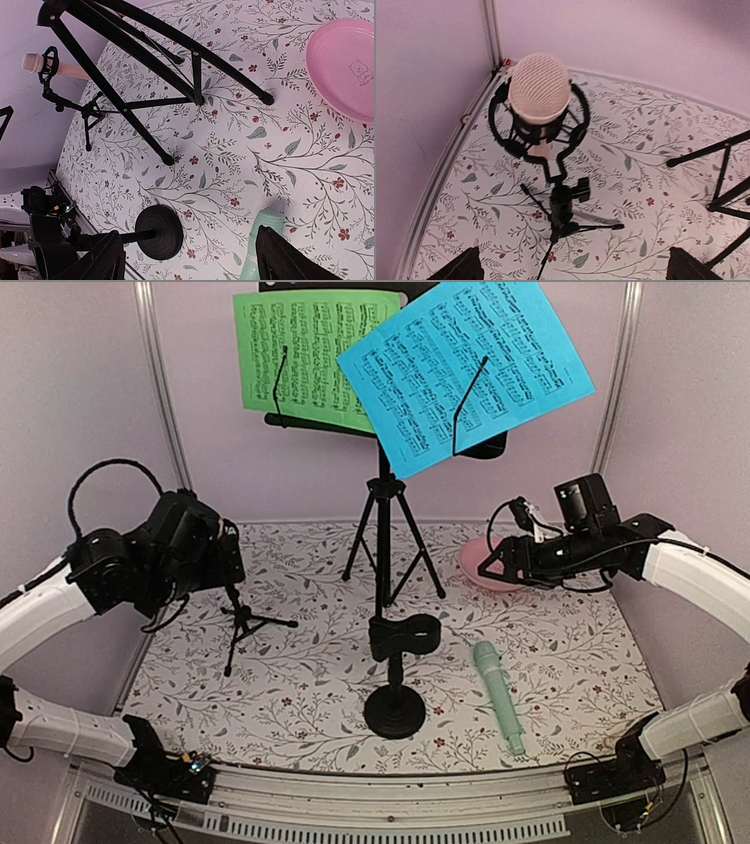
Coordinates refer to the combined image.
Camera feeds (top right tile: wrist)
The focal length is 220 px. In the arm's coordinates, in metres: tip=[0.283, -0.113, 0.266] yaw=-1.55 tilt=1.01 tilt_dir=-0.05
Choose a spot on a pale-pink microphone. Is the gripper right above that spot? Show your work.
Pale-pink microphone: at (539, 87)
Where the gripper would land: (557, 273)
Gap right in the picture: about -0.025 m
Gap up in the picture: about 0.111 m
Picture right, in the arm's axes = (cos(yaw), sin(yaw)) = (cos(-1.55), sin(-1.55)) = (0.021, -1.000)
Picture up, in the arm's axes = (-sin(yaw), cos(yaw)) = (1.000, 0.021)
Move = gap right * picture right + gap up * picture up = -0.025 * (0.021, -1.000) + 0.111 * (1.000, 0.021) = (0.110, 0.027) m
Target = tip + move = (0.283, -0.113) + (0.110, 0.027) = (0.393, -0.086) m
Length of the move = sqrt(0.110^2 + 0.027^2) = 0.113 m
Lined up (within 0.02 m)? 0.113 >= 0.02, so no
